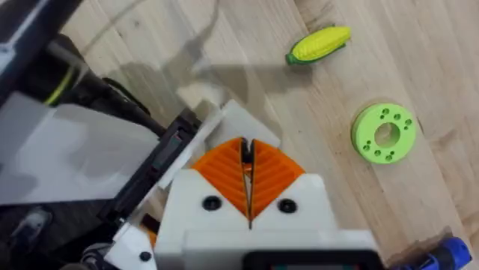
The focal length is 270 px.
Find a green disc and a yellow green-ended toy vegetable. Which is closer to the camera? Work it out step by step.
Green disc: pixel (383, 131), depth ≈ 40.7 cm
Yellow green-ended toy vegetable: pixel (325, 41), depth ≈ 35.3 cm
Depths: 35.3 < 40.7
Closer: yellow green-ended toy vegetable
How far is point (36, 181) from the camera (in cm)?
14.1
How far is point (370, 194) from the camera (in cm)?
43.0
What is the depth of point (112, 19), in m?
0.364
